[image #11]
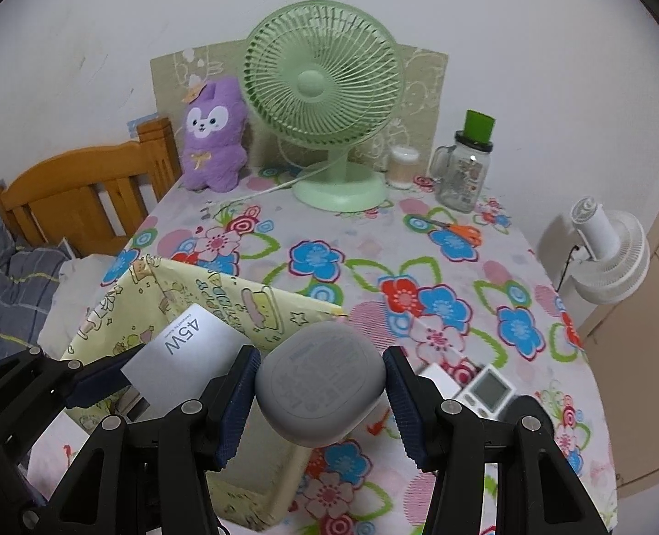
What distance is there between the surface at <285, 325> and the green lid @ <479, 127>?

I'd say 427 mm.

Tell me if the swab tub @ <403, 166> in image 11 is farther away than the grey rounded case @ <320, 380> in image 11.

yep

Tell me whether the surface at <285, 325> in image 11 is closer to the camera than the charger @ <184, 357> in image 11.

nope

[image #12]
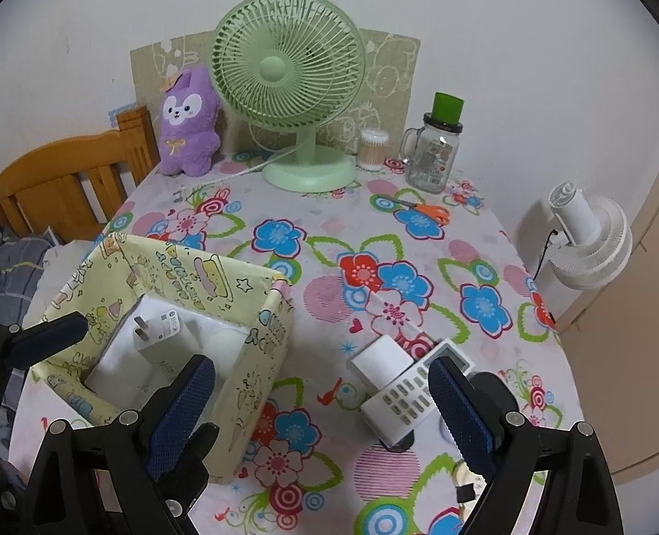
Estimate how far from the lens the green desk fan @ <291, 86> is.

Around 297 mm.

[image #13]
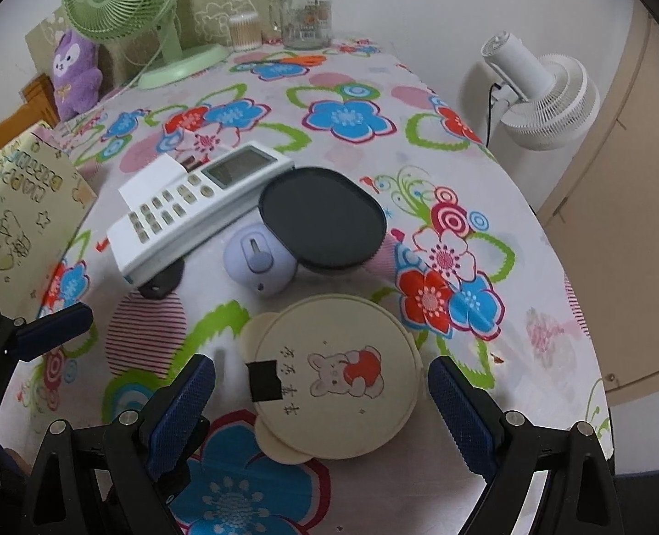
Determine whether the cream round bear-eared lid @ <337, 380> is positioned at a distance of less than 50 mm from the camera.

nope

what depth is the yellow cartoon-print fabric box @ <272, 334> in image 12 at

I'd say 188 mm.

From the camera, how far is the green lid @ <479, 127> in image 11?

376 mm.

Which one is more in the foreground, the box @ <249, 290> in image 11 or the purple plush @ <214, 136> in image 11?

The box is the nearer one.

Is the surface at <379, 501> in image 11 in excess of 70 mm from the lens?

yep

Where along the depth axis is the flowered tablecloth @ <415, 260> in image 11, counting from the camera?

About 376 mm from the camera.

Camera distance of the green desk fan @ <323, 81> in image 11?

276 mm, roughly.

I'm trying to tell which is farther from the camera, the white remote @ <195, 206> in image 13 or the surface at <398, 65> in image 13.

I'd go with the surface at <398, 65> in image 13.

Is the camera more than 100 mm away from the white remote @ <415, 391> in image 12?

yep

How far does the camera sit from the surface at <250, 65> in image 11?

Depth: 291 mm.

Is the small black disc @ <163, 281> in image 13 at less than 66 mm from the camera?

nope

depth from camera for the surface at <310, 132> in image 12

Looks like 439 mm.

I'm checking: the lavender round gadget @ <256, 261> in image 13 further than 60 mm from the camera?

yep

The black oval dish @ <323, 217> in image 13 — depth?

Its depth is about 145 mm.

